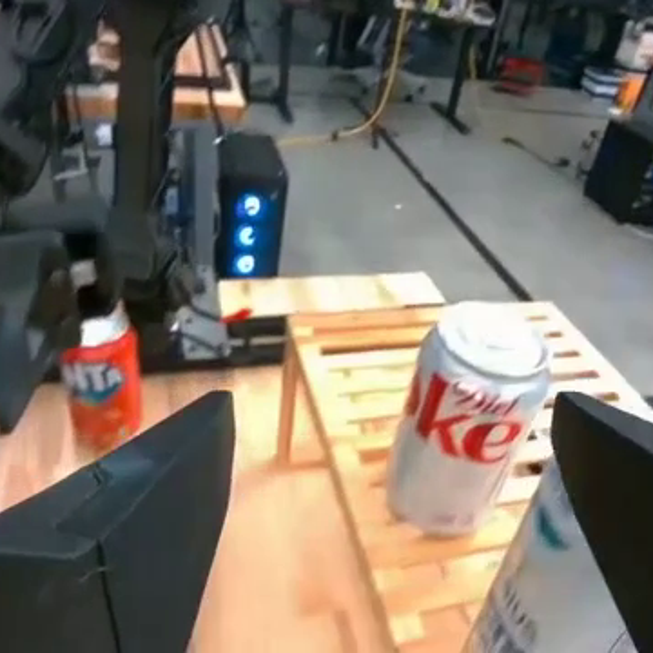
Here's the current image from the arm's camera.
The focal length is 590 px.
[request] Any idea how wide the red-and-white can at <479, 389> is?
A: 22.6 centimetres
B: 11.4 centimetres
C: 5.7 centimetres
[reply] C
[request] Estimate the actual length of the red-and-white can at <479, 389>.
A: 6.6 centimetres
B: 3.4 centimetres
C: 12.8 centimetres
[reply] C
